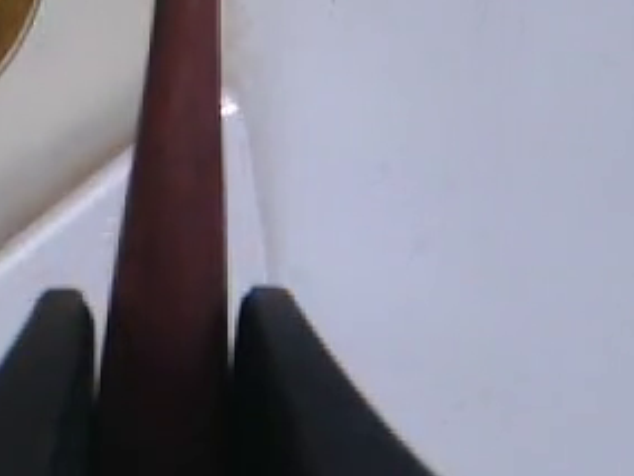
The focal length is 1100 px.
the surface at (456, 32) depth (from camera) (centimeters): 56
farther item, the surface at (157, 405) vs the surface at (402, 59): surface at (402, 59)
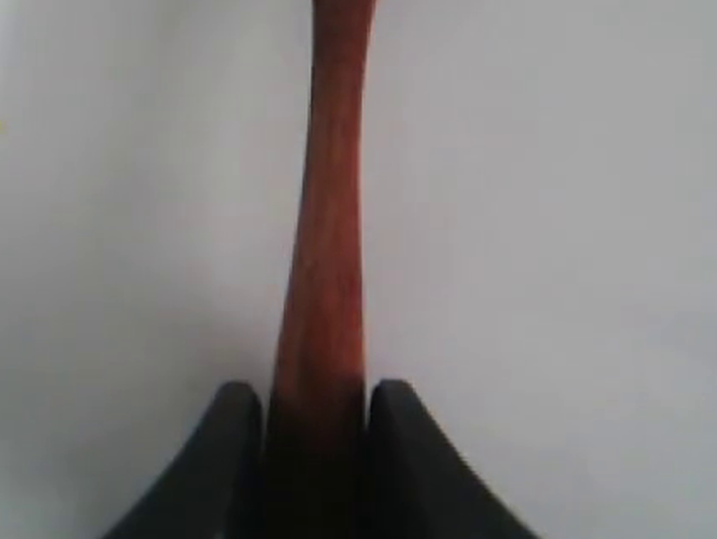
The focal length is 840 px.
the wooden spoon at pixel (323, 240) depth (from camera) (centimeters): 10
